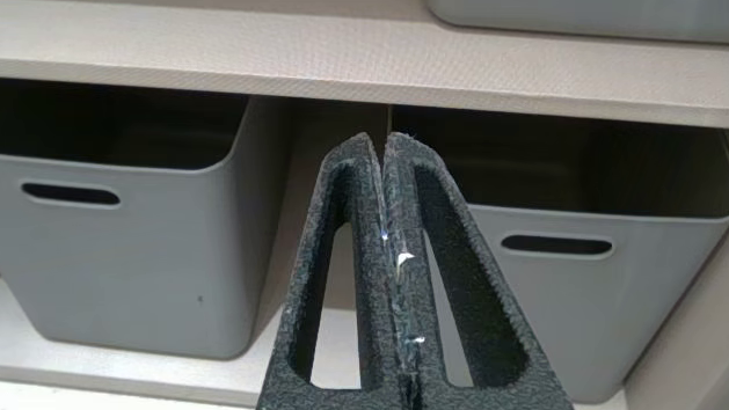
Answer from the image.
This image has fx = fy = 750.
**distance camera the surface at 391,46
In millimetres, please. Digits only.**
474

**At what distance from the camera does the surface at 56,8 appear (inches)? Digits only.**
19.1

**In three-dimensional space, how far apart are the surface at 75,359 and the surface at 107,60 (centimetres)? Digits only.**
42.6

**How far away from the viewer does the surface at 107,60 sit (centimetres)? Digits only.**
45.2

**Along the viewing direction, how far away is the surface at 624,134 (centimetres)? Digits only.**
76.8

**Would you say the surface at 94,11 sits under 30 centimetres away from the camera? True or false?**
False.

